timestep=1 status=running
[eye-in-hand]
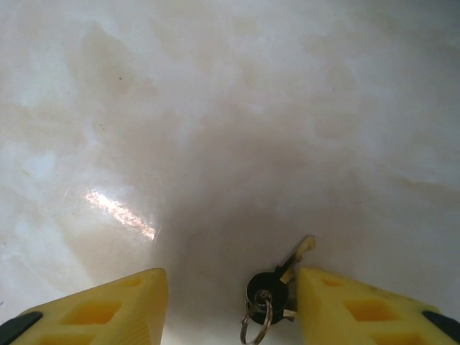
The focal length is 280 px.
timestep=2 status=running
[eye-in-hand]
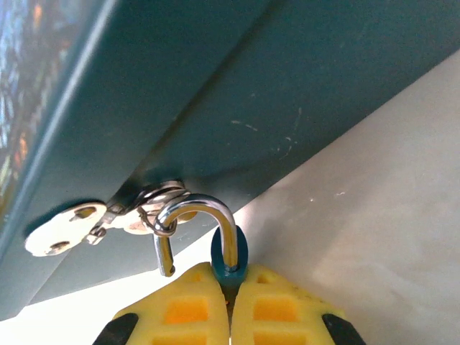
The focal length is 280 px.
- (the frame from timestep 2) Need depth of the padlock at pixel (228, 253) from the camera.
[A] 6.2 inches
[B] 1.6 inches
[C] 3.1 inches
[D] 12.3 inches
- C
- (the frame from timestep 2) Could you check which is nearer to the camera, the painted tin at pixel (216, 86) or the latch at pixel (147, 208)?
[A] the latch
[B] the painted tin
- B
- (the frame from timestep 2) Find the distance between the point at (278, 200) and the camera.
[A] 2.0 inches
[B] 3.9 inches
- B
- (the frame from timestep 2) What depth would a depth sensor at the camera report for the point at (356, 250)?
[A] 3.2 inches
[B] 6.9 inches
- A
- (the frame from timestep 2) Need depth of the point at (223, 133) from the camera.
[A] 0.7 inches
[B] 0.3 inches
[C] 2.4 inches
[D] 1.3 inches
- C
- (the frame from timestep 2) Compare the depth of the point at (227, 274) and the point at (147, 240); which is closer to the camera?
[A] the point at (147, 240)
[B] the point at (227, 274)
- B
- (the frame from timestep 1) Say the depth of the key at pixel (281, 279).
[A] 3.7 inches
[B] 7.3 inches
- A
